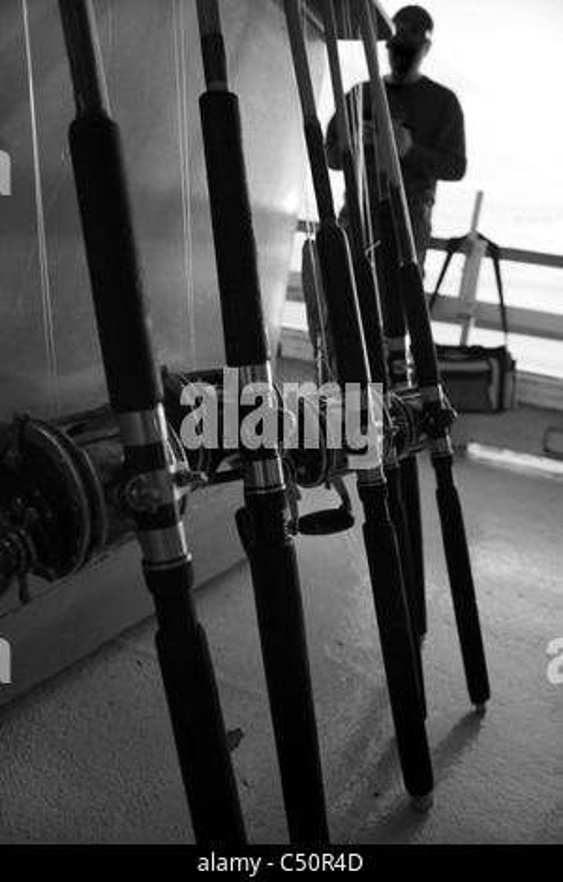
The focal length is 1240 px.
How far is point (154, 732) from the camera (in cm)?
258.1
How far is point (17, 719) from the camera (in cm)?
258.7
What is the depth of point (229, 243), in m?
1.867
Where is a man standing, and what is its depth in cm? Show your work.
Pixel: (411, 122)
Endpoints: (404, 8), (423, 263)
Apparent size = sqrt((423 - 404)**2 + (263 - 8)**2) = 256 px
True size ~ 92.0 cm
Depth = focal length * true size / apparent size = 1240 * 92.0 / 256 = 445.6 cm
